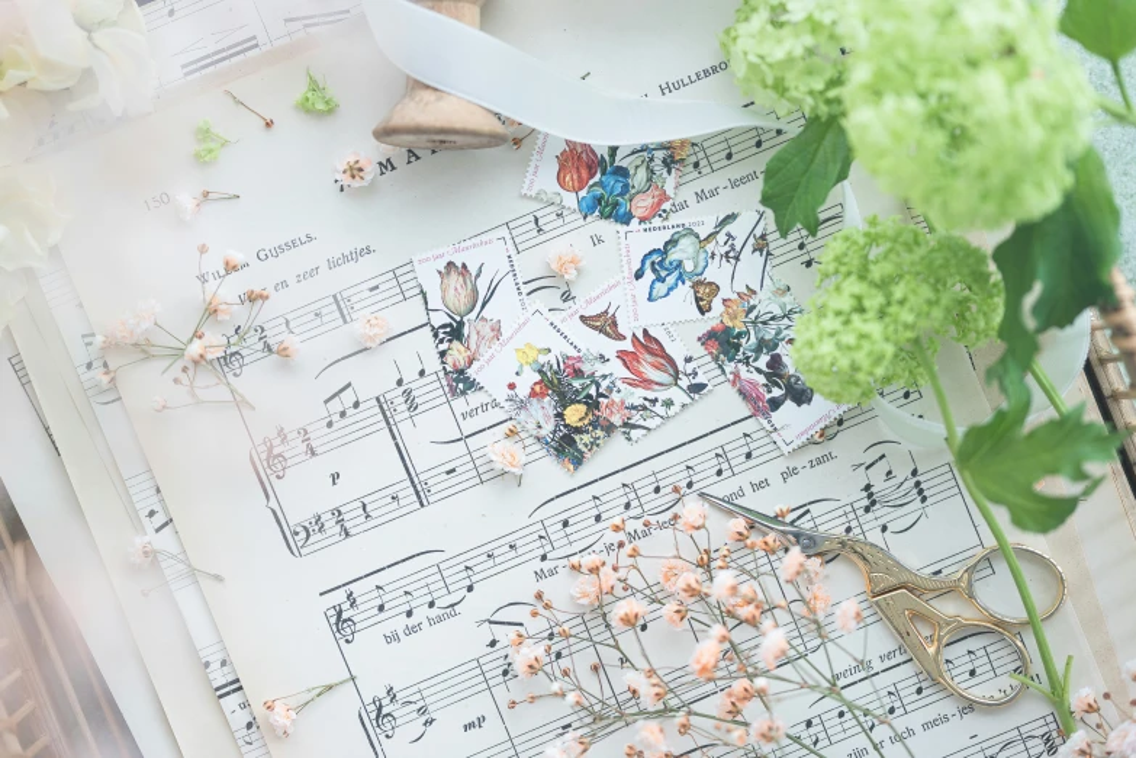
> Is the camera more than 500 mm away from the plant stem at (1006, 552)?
No.
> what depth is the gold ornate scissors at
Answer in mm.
~296 mm.
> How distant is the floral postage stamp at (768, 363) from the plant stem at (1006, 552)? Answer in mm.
~71 mm.
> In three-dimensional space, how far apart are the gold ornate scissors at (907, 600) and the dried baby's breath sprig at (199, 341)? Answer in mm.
~187 mm.
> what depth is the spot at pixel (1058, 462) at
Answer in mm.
~239 mm.
